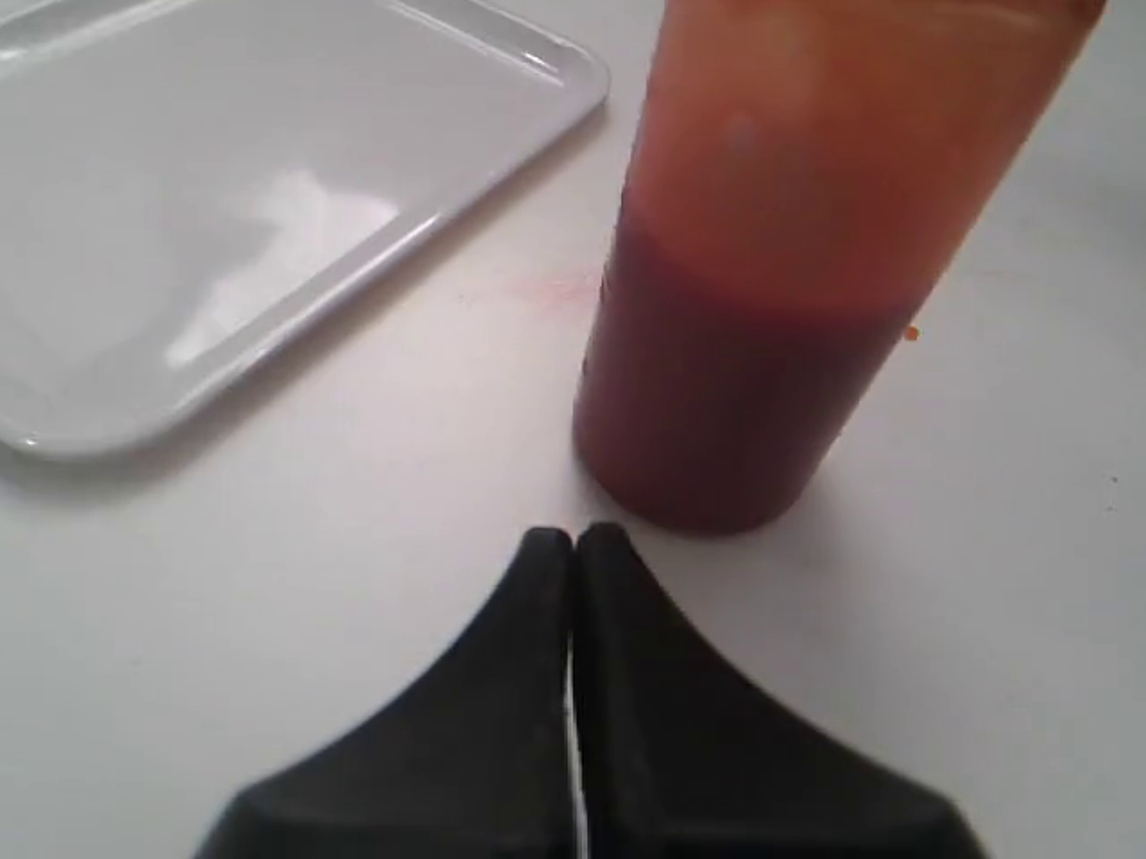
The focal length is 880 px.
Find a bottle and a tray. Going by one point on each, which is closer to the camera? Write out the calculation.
Bottle: at (806, 235), depth ≈ 14.9 cm
Tray: at (235, 235), depth ≈ 28.5 cm
Compare the depths: 14.9 < 28.5
Closer to the camera: bottle
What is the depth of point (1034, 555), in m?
0.248
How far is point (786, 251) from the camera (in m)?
0.153
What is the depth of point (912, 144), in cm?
13.4
